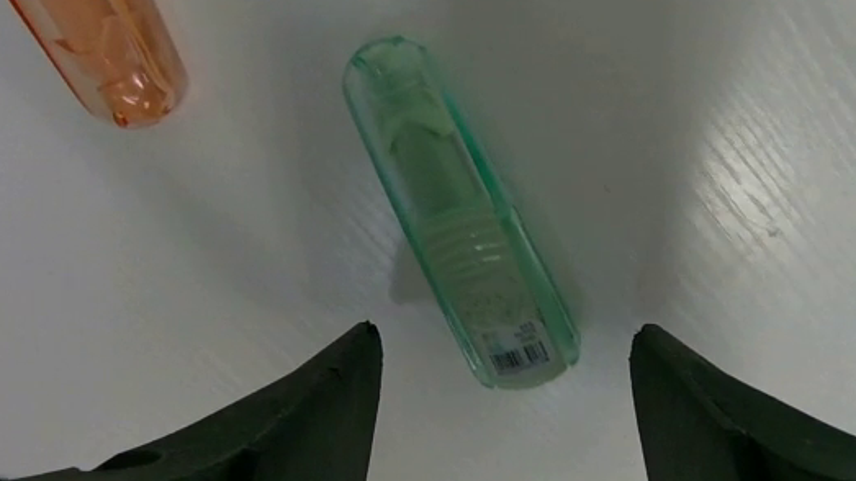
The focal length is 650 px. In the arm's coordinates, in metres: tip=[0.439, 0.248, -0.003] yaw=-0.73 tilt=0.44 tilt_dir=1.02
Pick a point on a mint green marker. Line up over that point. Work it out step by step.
Mint green marker: pixel (496, 293)
Spot straight below the gripper: (505, 338)
Error right in the image: about -0.001 m
Error up in the image: about 0.014 m
Image right, in the arm's axes = (cos(yaw), sin(yaw)) = (cos(-0.73), sin(-0.73)) = (0.745, -0.667)
Image up, in the arm's axes = (-sin(yaw), cos(yaw)) = (0.667, 0.745)
Move = error right * image right + error up * image up = -0.001 * (0.745, -0.667) + 0.014 * (0.667, 0.745) = (0.009, 0.011) m
Target = tip + move = (0.439, 0.248) + (0.009, 0.011) = (0.448, 0.259) m
Distance to move = sqrt(0.009^2 + 0.011^2) = 0.014 m
Lined up to begin with (within 0.02 m)? 0.014 < 0.02, so yes
